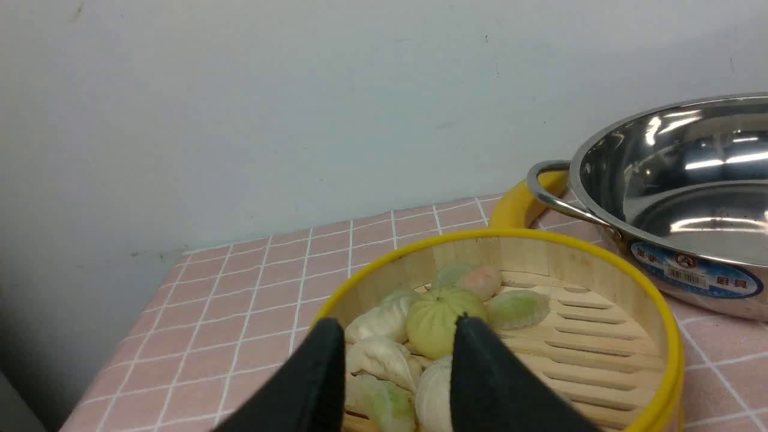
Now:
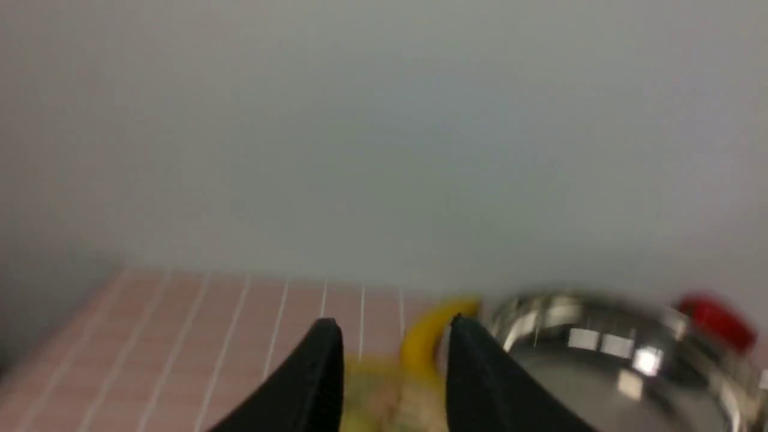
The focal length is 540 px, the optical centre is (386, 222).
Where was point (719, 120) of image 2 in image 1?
out of view
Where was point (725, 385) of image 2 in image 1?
out of view
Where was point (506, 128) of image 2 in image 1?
out of view
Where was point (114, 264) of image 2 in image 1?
[178, 258]
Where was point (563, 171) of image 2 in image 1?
out of view
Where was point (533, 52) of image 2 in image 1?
out of view
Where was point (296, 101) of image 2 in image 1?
out of view
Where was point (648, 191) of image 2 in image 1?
out of view
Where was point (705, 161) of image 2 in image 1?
out of view
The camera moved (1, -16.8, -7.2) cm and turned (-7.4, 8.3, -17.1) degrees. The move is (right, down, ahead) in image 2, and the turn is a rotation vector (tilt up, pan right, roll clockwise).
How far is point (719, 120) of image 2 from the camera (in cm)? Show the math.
Same point in image 1: out of view, so can't triangulate
Depth by eye ≈ 50.3 cm
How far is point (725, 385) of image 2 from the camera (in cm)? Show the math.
Same point in image 1: out of view, so can't triangulate
Depth by eye ≈ 46.9 cm
